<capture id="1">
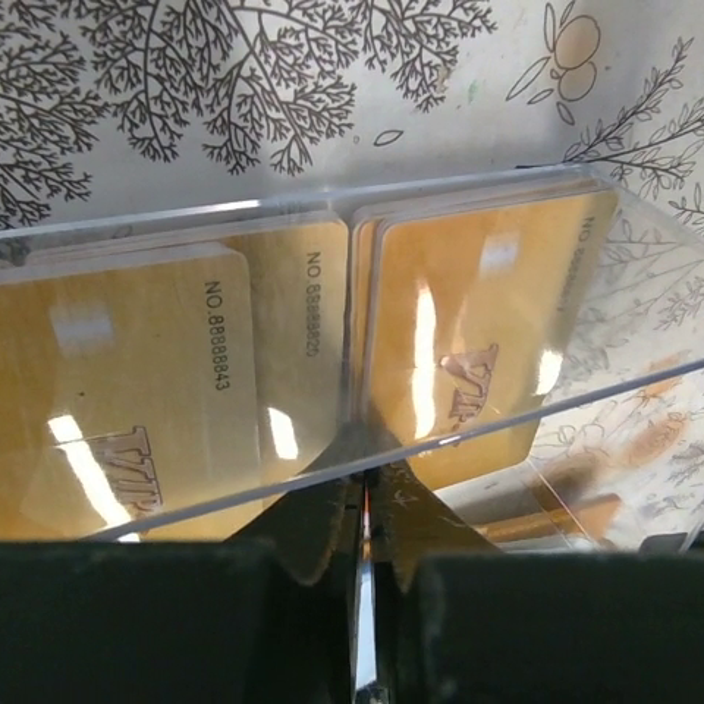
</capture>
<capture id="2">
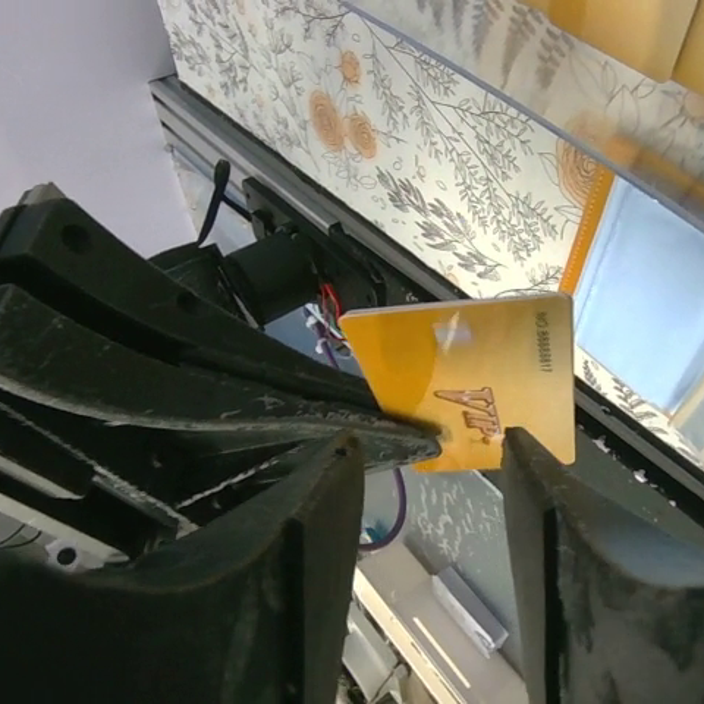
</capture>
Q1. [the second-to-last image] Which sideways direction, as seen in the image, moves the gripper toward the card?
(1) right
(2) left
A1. (1)

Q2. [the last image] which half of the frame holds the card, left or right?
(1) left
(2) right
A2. (2)

